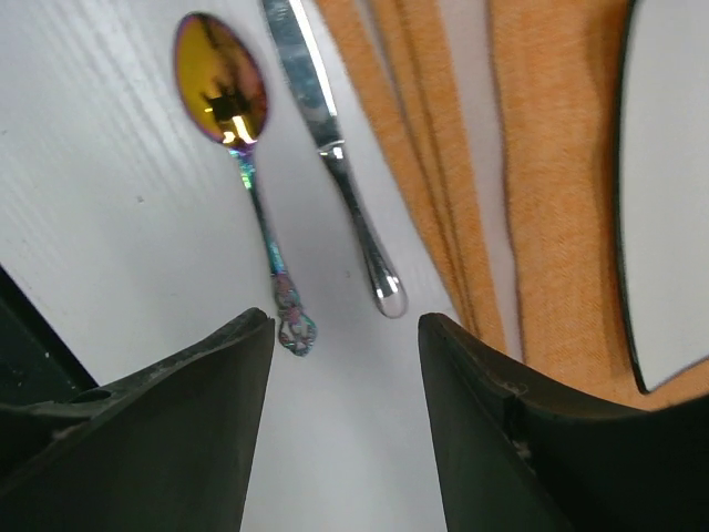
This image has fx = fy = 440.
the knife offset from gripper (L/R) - 0.024 m left.
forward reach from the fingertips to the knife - 0.106 m.
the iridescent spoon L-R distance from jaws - 0.049 m left.
